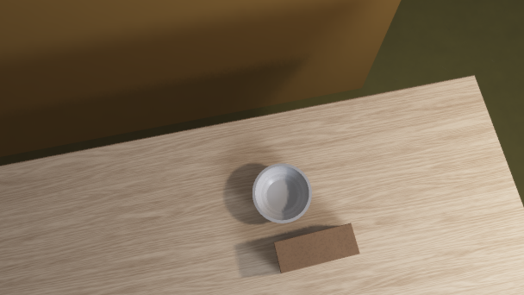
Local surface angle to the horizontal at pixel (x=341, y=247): 0°
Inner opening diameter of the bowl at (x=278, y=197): 81 mm
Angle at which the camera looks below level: 75°
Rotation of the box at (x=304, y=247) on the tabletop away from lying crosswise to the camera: 13°
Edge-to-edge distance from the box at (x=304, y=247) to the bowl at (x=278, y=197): 22 mm
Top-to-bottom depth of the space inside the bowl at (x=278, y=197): 24 mm
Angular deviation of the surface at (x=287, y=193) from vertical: 90°
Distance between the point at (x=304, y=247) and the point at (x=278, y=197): 92 mm
